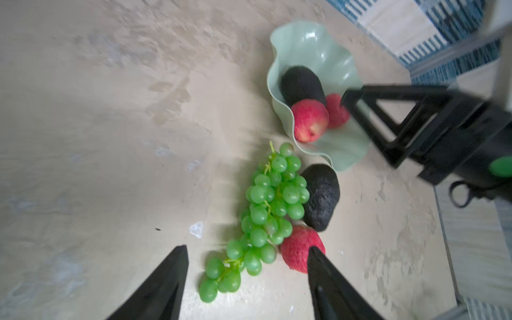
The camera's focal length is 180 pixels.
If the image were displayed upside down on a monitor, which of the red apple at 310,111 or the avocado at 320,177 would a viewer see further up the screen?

The avocado

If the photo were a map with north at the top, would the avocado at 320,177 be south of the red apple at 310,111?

Yes

